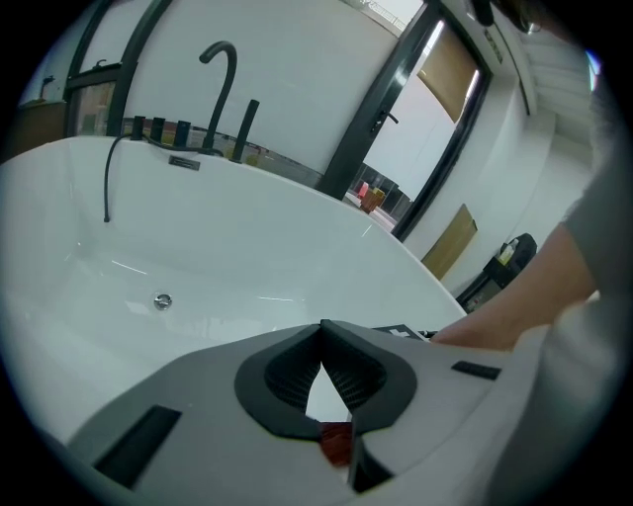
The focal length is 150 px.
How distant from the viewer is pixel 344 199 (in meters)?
1.05

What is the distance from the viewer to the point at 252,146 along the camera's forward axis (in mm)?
702

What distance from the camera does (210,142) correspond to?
31.7 centimetres

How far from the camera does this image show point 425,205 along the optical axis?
111.7 cm

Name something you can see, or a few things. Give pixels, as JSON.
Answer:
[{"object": "black-framed door", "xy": [392, 108]}, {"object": "drain", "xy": [162, 300]}, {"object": "black faucet", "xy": [230, 77]}]

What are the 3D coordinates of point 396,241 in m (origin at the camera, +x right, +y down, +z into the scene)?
(0.257, -0.031, 0.449)

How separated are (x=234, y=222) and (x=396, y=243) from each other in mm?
510

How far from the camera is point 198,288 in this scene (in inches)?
17.38

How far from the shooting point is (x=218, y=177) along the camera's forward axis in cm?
35.4

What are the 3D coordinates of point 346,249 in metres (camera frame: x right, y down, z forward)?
(0.114, -0.006, 0.560)

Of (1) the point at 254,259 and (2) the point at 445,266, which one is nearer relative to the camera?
(1) the point at 254,259

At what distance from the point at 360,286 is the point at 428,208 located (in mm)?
1181

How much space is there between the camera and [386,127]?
0.74 meters

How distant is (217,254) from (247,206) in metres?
0.20

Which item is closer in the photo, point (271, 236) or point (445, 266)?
point (271, 236)

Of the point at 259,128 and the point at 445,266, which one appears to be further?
the point at 445,266

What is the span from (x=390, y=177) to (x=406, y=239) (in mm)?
628

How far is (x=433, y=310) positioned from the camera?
11.21 inches
